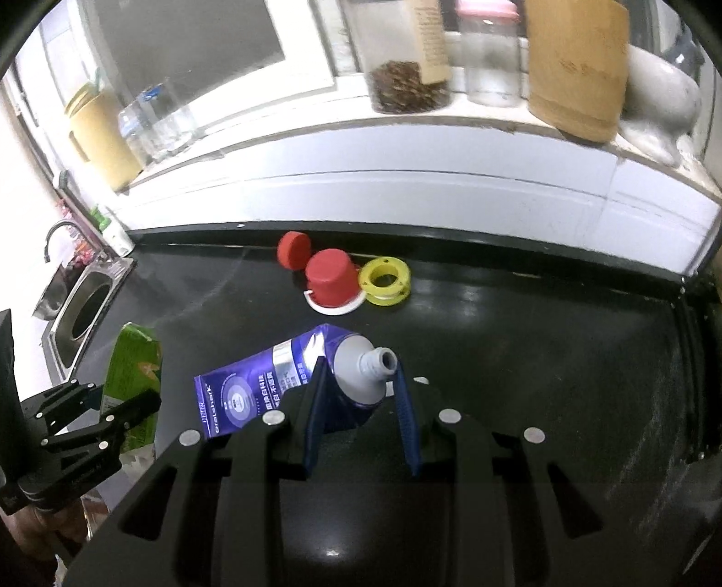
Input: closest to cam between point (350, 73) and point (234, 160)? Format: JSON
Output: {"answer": "point (350, 73)"}
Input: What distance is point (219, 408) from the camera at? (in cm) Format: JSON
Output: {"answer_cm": 15.3}
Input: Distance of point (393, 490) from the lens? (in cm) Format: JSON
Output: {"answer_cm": 19.6}
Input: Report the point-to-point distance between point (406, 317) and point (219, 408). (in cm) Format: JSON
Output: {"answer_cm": 20.5}
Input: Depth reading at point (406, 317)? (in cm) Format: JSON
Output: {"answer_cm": 29.6}
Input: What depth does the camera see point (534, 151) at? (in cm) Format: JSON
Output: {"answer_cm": 19.2}
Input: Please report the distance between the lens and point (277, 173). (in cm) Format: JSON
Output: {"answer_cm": 31.2}
